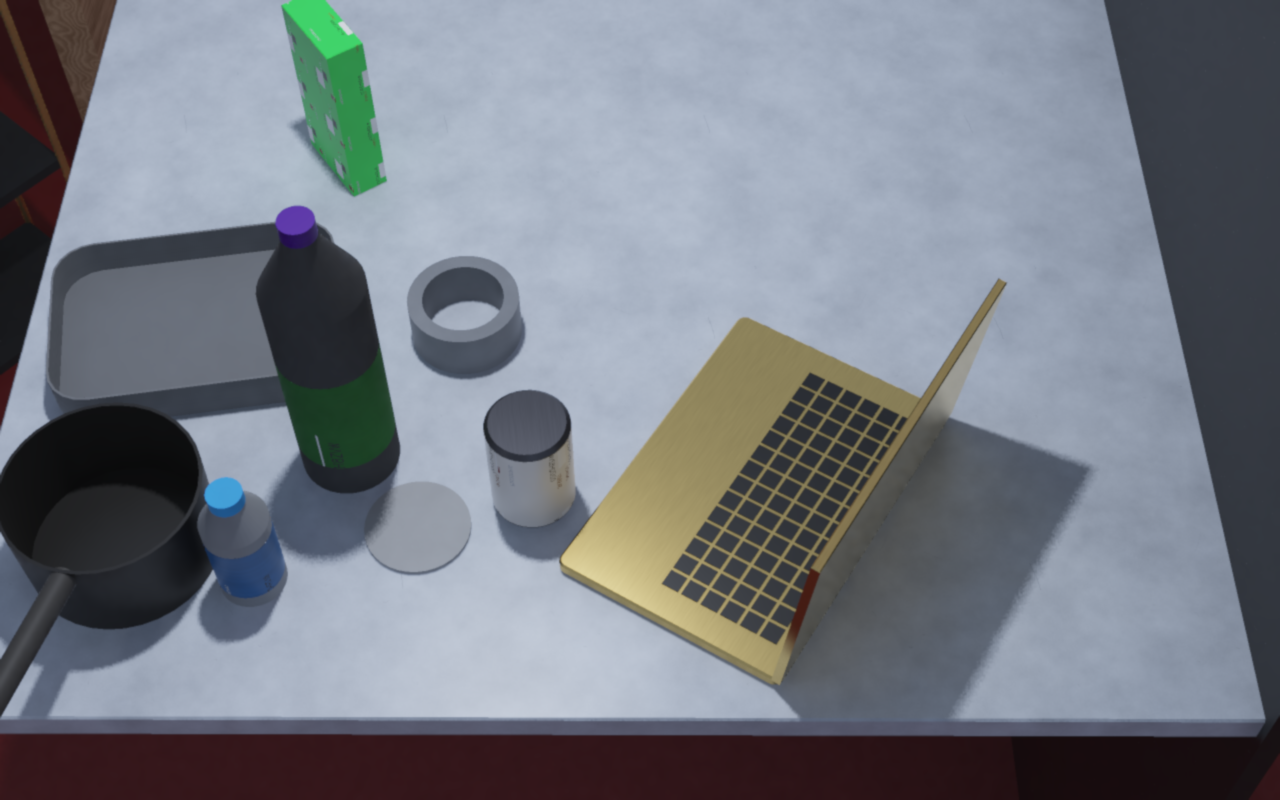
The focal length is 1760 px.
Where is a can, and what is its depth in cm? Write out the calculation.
Location: (530, 457)
Edges: (487, 461), (573, 455)
Size in pixels = sqrt((573 - 487)^2 + (461 - 455)^2) = 86 px
Actual size: about 7.2 cm
Distance = focal length * actual size / size in pixels = 1760 * 7.2 / 86 = 147.3 cm
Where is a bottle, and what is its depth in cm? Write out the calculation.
Location: (241, 544)
Edges: (207, 552), (274, 530)
Size in pixels = sqrt((274 - 207)^2 + (552 - 530)^2) = 71 px
Actual size: about 5.6 cm
Distance = focal length * actual size / size in pixels = 1760 * 5.6 / 71 = 138.8 cm
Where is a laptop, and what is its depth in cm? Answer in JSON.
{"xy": [763, 492], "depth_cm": 154.0}
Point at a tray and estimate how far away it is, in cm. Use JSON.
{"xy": [164, 322], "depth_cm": 167.0}
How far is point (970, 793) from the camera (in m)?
2.386
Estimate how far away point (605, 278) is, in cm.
170.4
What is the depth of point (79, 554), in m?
1.517
